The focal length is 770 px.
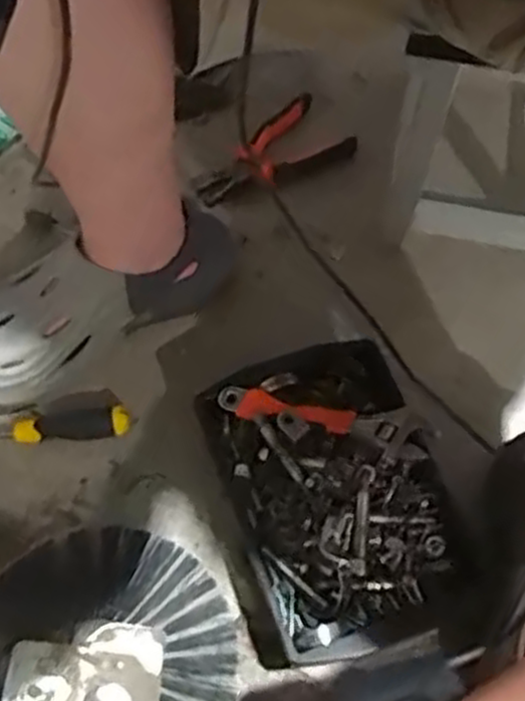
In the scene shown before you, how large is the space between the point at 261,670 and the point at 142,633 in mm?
128

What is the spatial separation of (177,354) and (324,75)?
392 mm

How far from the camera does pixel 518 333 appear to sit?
0.80m

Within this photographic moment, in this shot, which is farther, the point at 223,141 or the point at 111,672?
the point at 223,141

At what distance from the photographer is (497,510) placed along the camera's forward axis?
0.67 meters

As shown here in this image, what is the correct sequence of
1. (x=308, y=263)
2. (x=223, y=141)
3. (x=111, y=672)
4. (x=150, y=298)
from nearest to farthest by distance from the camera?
(x=111, y=672) < (x=150, y=298) < (x=308, y=263) < (x=223, y=141)

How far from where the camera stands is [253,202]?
2.836ft

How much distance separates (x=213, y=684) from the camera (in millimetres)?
628

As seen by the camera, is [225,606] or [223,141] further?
[223,141]

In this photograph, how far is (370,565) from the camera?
0.62 metres

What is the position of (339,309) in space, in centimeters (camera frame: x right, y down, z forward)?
(8.1, -4.2, 81.3)

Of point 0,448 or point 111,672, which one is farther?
point 0,448

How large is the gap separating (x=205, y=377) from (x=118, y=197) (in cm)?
23.0

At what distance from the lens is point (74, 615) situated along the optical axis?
64.3 cm

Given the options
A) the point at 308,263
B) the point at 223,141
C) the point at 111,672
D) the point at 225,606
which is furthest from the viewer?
the point at 223,141

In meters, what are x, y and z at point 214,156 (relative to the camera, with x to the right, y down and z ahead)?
(-0.060, -0.240, 0.962)

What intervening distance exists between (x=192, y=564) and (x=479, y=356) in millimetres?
356

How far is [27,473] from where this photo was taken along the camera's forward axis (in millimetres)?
710

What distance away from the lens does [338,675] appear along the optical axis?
624 mm

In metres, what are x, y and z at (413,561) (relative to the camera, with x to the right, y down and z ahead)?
(0.124, 0.174, 0.632)

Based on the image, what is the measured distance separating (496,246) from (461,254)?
0.125 feet

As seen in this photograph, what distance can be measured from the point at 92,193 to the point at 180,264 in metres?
0.17

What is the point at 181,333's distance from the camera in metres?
0.79
